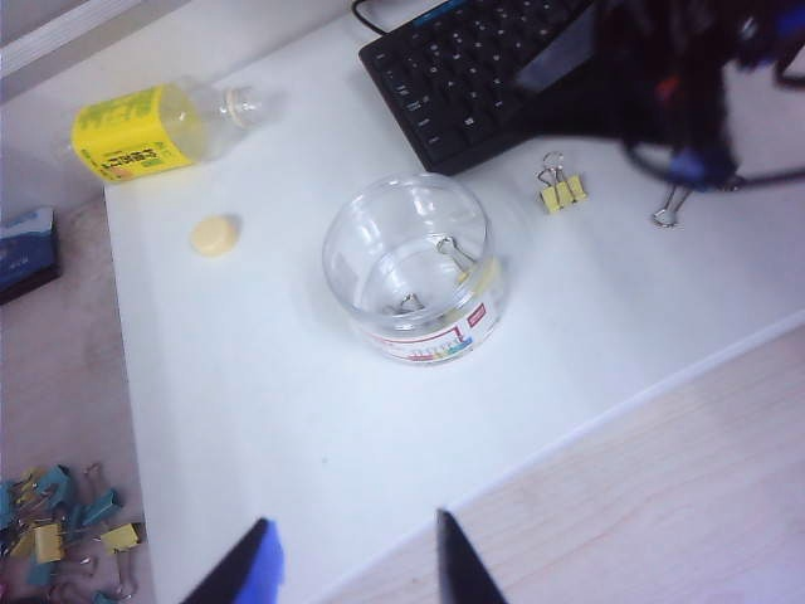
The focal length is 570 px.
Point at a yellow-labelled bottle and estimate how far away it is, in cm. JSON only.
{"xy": [152, 126], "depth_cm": 46.2}
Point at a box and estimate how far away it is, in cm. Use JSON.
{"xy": [414, 264], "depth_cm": 39.2}
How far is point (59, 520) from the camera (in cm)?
42.5
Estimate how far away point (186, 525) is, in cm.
34.9
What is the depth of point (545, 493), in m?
0.357
